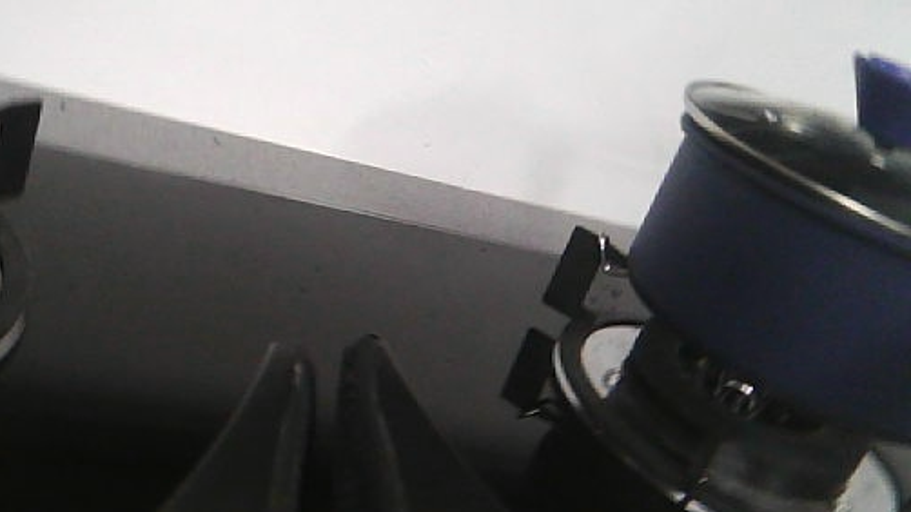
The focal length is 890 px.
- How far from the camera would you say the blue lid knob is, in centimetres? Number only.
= 37.5
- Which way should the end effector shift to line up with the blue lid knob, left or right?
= right
